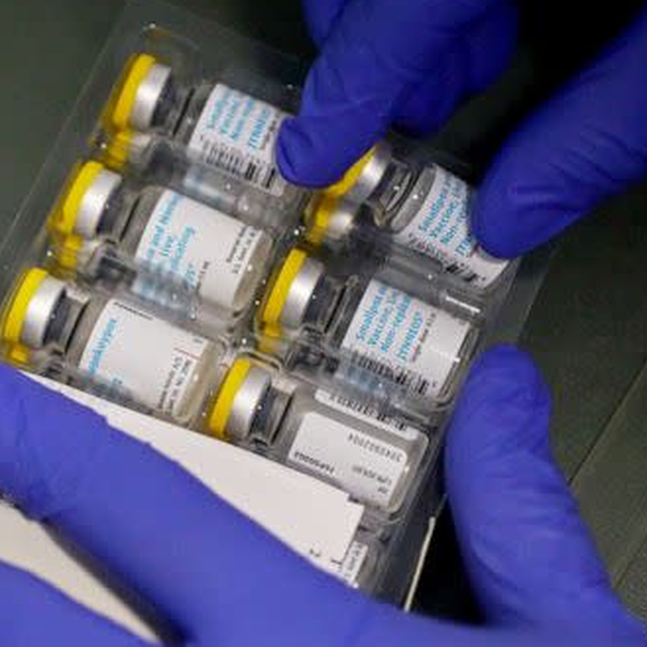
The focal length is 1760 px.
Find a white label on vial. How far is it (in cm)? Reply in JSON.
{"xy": [406, 339], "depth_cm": 28.7}
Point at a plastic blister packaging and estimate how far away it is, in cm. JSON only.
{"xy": [233, 280], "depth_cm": 28.9}
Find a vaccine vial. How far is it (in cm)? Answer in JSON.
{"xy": [109, 347], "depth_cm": 28.1}
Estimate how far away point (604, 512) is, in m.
0.299
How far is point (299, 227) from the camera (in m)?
0.307
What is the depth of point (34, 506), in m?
0.255
